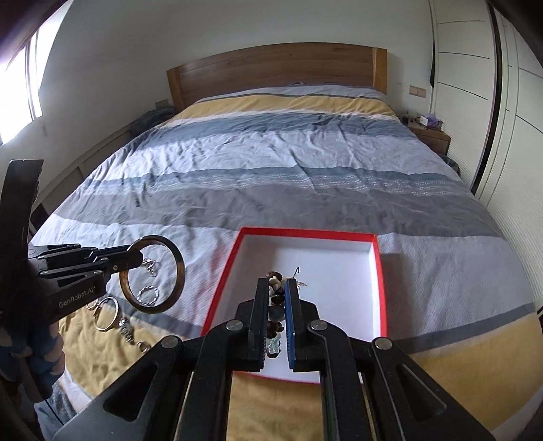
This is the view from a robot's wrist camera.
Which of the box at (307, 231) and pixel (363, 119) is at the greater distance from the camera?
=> pixel (363, 119)
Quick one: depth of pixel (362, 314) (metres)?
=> about 0.238 m
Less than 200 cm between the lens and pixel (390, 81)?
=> yes
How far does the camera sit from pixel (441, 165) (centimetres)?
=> about 51.5 cm
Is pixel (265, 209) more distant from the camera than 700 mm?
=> no
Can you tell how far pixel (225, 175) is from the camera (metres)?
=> about 0.542 m
